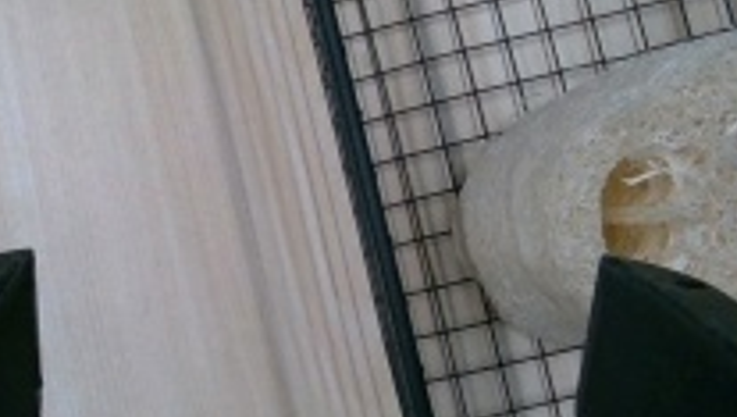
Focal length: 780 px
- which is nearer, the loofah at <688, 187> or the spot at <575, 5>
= loofah at <688, 187>
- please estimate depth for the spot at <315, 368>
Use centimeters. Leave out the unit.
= 23.1
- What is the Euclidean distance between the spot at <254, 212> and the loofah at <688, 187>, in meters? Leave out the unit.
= 0.121
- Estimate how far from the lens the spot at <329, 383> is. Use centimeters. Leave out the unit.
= 23.1
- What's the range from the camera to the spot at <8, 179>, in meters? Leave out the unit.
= 0.229
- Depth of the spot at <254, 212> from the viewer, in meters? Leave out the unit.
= 0.234
